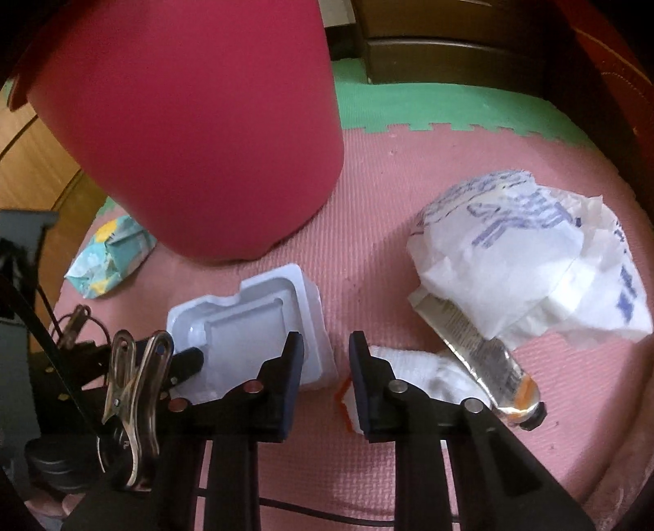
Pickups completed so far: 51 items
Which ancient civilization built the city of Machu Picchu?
Machu Picchu was built by the Inca.
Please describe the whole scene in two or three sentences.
A black gripper reaches over a pink textured mat where several bits of household clutter are lying. A big red bucket-like container stands at the back, with crumpled packaging, a plastic tray, a tube and some white cloth around it. Dark wooden furniture and a strip of green matting can be seen behind.
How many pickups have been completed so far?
So far, 51 items have been picked up.
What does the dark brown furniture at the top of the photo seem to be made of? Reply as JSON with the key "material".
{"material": "wood"}
Looking at this photo, what's the depth of the point at (x=160, y=300)? Use centimeters. Number only.
21.2
Depth of the squeezed tube near (x=478, y=355) from the viewer? Use centimeters. Number only.
10.4
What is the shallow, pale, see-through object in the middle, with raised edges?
An empty plastic tray
Work out whether the point near (x=527, y=262) or the white sock near (x=413, y=370) is the more distant one.
white sock
